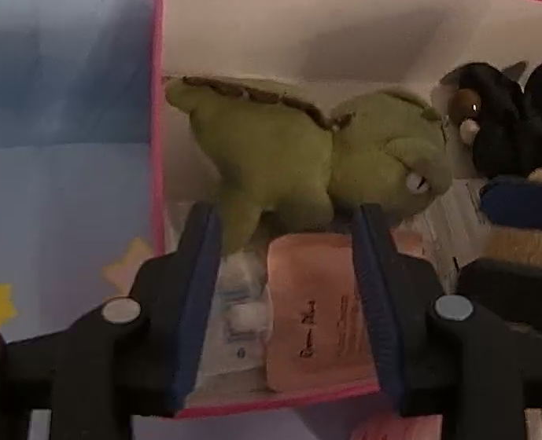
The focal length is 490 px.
Please identify which of the spot at (400, 344) and the spot at (332, 295) is nearest the camera. the spot at (400, 344)
Based on this photo, what's the distance between the spot at (444, 4) and the spot at (237, 265)? 171 mm
dist the spot at (386, 295) to the spot at (252, 70)? 201 mm
Depth check: which is nearer the camera, the spot at (23, 280) or the spot at (252, 70)? the spot at (23, 280)
How far is the spot at (386, 295) from where the picture was taken? 90 mm
How far does the camera sit from the spot at (444, 4)? 227 mm
